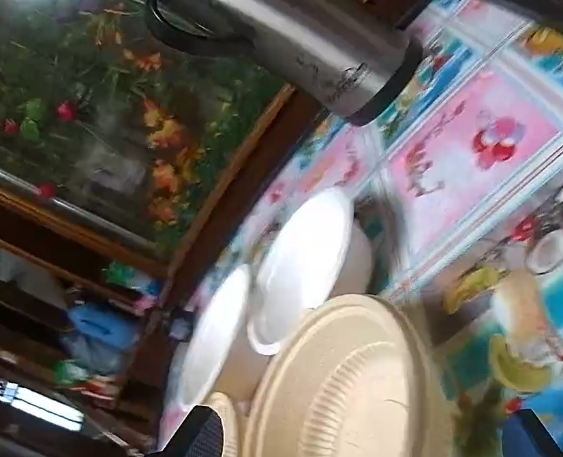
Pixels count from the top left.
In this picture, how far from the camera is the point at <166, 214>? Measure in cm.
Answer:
Estimated at 158.6 cm.
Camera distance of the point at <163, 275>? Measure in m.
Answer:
The point at <163, 275> sits about 1.677 m away.
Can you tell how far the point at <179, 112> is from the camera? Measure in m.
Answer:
Estimated at 1.342 m.
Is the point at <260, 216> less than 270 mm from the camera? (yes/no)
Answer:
No.
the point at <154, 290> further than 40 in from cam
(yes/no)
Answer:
Yes.
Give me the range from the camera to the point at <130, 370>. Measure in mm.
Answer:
I'd say 1827 mm.
